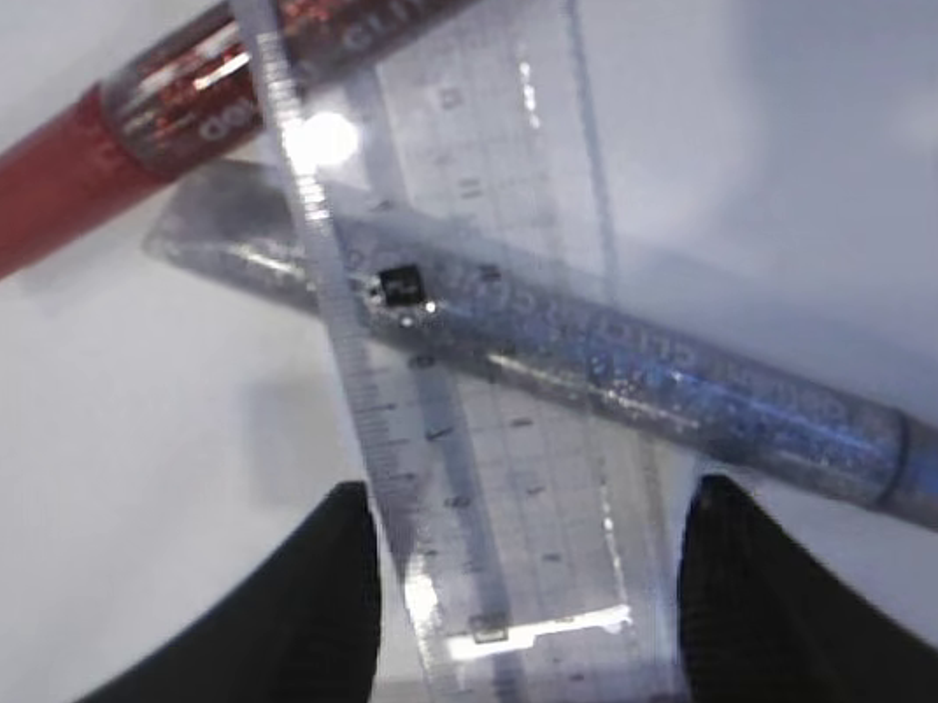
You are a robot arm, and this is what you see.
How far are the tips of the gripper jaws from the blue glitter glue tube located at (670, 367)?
30 millimetres

